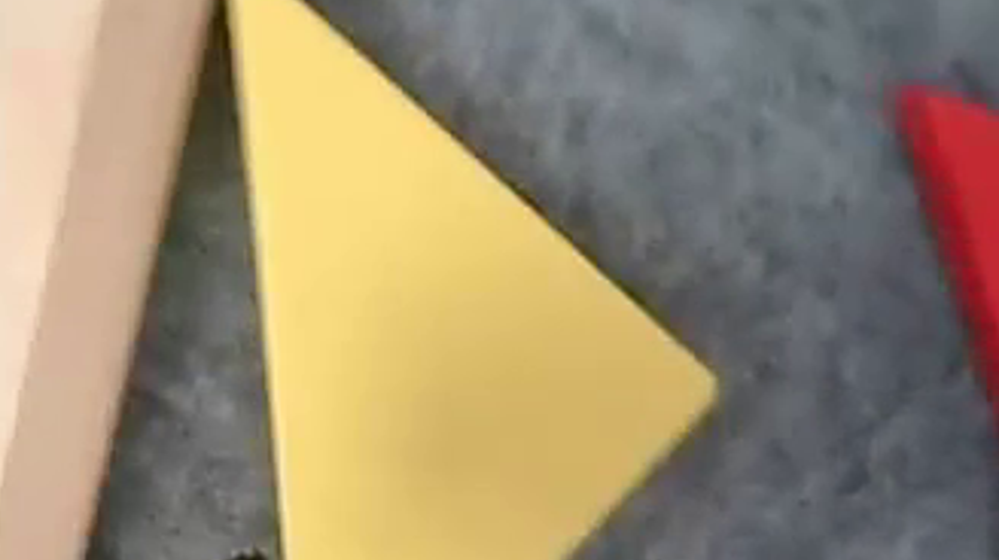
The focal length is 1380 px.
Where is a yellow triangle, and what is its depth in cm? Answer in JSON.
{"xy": [479, 397], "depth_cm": 14.9}
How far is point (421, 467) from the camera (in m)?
0.150
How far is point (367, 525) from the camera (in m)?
0.151
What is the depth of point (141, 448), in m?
0.156
